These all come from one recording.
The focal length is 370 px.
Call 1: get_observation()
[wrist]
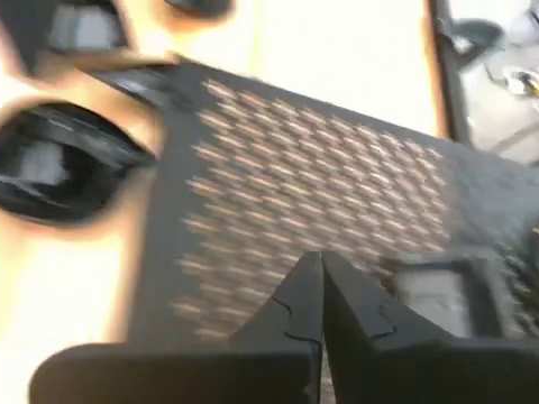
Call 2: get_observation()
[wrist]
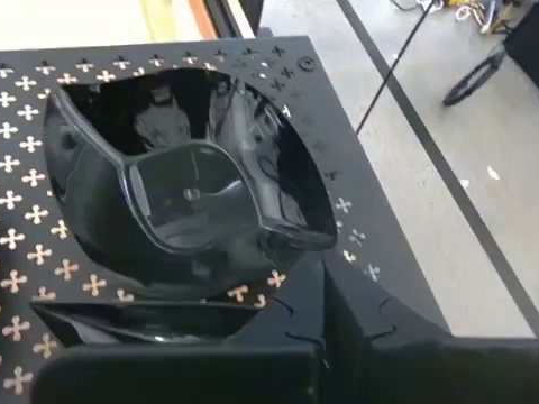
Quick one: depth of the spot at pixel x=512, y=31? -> About 72.7 inches
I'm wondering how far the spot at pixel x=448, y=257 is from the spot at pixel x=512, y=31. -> About 55.3 inches
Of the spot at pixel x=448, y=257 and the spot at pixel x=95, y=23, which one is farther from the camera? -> The spot at pixel x=448, y=257
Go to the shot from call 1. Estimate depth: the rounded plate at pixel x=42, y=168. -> About 9.3 inches
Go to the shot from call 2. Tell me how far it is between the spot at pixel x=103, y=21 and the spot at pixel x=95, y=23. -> About 0.3 inches
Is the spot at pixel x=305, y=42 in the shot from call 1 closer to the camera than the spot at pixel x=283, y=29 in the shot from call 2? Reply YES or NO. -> YES
